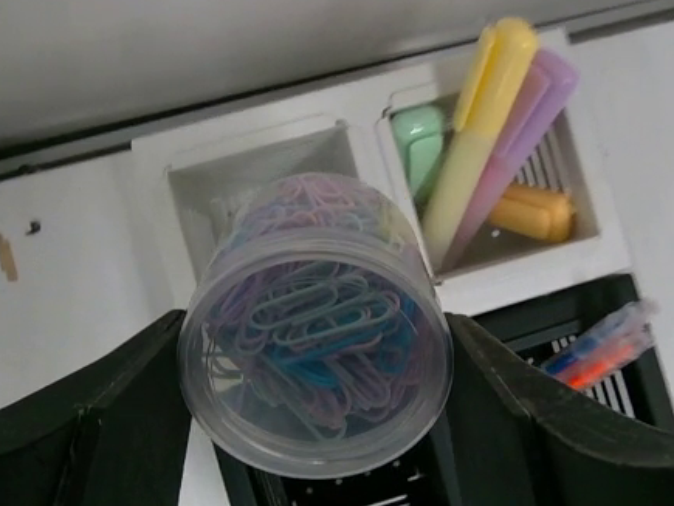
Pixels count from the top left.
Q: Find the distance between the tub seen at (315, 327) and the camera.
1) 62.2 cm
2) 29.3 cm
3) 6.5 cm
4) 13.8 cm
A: 4
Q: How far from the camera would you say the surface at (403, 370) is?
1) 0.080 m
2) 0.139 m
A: 2
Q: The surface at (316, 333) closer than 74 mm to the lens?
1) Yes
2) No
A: 2
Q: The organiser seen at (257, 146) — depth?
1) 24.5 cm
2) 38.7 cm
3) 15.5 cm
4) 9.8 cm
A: 1
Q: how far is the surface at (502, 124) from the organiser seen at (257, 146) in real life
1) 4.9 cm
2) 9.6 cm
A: 2
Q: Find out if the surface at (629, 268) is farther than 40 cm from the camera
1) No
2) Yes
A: 1
